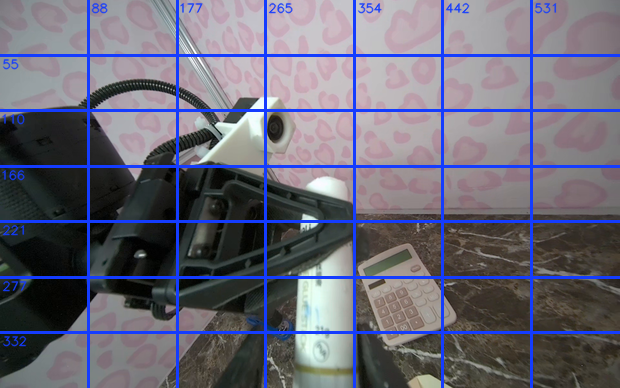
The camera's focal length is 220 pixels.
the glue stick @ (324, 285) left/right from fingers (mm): right: 7
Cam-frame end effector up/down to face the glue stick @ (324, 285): up
